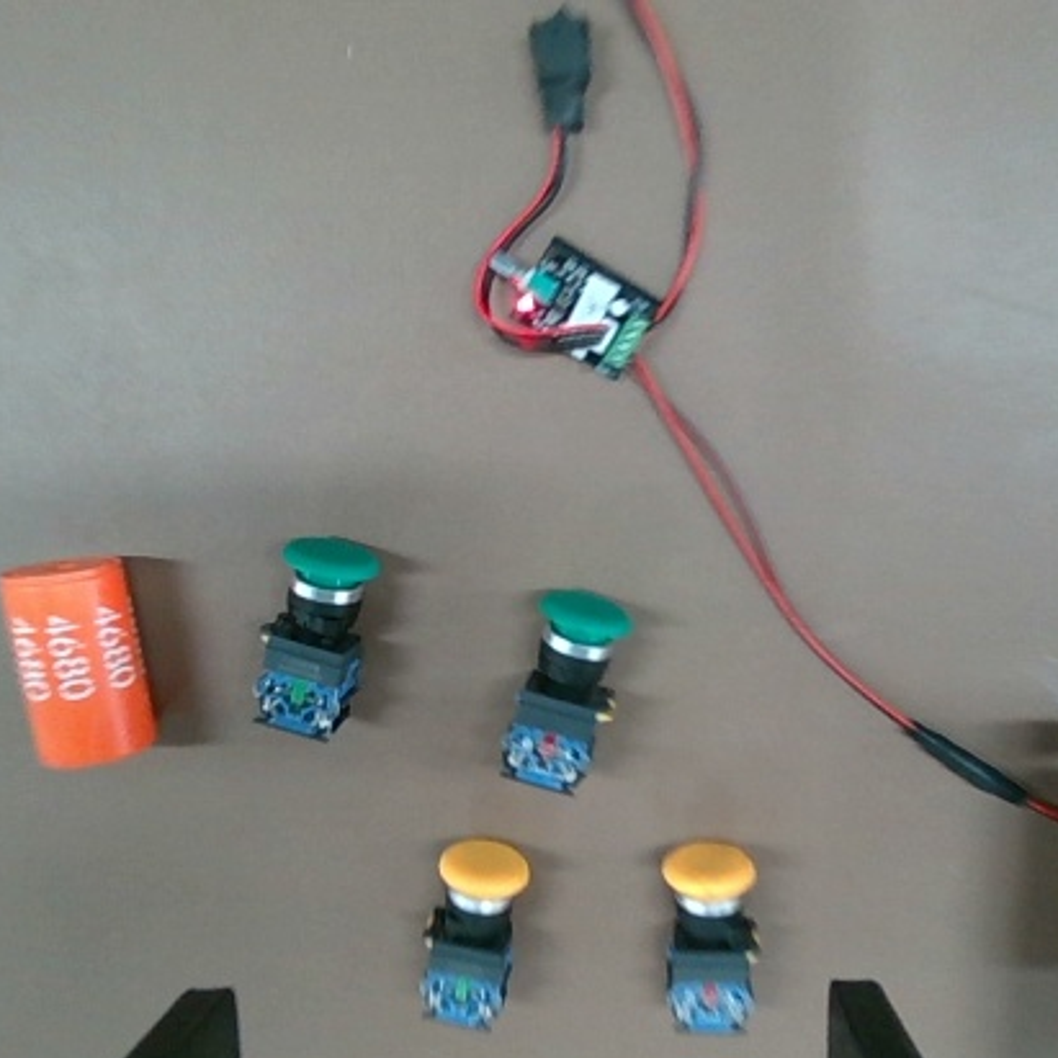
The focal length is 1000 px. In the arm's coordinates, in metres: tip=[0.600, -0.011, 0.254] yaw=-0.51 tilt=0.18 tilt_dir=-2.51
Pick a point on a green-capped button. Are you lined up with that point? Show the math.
Green-capped button: pixel (590, 619)
Going straight down, the gripper lands at: (621, 634)
Offset right in the image: about -0.011 m
Offset up in the image: about 0.006 m
Image right, in the arm's axes = (cos(yaw), sin(yaw)) = (cos(-0.51), sin(-0.51)) = (0.873, -0.488)
Image up, in the arm's axes = (-sin(yaw), cos(yaw)) = (0.488, 0.873)
Move = offset right * image right + offset up * image up = -0.011 * (0.873, -0.488) + 0.006 * (0.488, 0.873) = (-0.007, 0.011) m
Goal = tip + move = (0.600, -0.011) + (-0.007, 0.011) = (0.593, 0.000) m
Distance to move = sqrt((-0.007)^2 + 0.011^2) = 0.013 m
Lined up (within 0.02 m)? 0.013 < 0.02, so yes
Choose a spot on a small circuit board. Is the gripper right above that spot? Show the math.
Small circuit board: pixel (570, 289)
Going straight down, the gripper lands at: (621, 634)
Offset right in the image: about -0.019 m
Offset up in the image: about 0.132 m
Image right, in the arm's axes = (cos(yaw), sin(yaw)) = (cos(-0.51), sin(-0.51)) = (0.873, -0.488)
Image up, in the arm's axes = (-sin(yaw), cos(yaw)) = (0.488, 0.873)
Move = offset right * image right + offset up * image up = -0.019 * (0.873, -0.488) + 0.132 * (0.488, 0.873) = (0.048, 0.125) m
Goal = tip + move = (0.600, -0.011) + (0.048, 0.125) = (0.648, 0.114) m
Distance to move = sqrt(0.048^2 + 0.125^2) = 0.134 m
Lined up (within 0.02 m)? 0.134 >= 0.02, so no
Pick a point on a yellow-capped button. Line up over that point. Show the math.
Yellow-capped button: pixel (711, 873)
Going straight down, the gripper lands at: (621, 634)
Offset right in the image: about 0.037 m
Offset up in the image: about -0.105 m
Image right, in the arm's axes = (cos(yaw), sin(yaw)) = (cos(-0.51), sin(-0.51)) = (0.873, -0.488)
Image up, in the arm's axes = (-sin(yaw), cos(yaw)) = (0.488, 0.873)
Move = offset right * image right + offset up * image up = 0.037 * (0.873, -0.488) + (-0.105) * (0.488, 0.873) = (-0.019, -0.110) m
Goal = tip + move = (0.600, -0.011) + (-0.019, -0.110) = (0.581, -0.121) m
Distance to move = sqrt((-0.019)^2 + (-0.110)^2) = 0.112 m
Lined up already (within 0.02 m)? 0.112 >= 0.02, so no
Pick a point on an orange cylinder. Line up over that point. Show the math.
Orange cylinder: pixel (75, 649)
Going straight down, the gripper lands at: (621, 634)
Offset right in the image: about -0.217 m
Offset up in the image: about -0.002 m
Image right, in the arm's axes = (cos(yaw), sin(yaw)) = (cos(-0.51), sin(-0.51)) = (0.873, -0.488)
Image up, in the arm's axes = (-sin(yaw), cos(yaw)) = (0.488, 0.873)
Move = offset right * image right + offset up * image up = -0.217 * (0.873, -0.488) + (-0.002) * (0.488, 0.873) = (-0.190, 0.104) m
Goal = tip + move = (0.600, -0.011) + (-0.190, 0.104) = (0.410, 0.093) m
Distance to move = sqrt((-0.190)^2 + 0.104^2) = 0.217 m
Lined up already (within 0.02 m)? 0.217 >= 0.02, so no
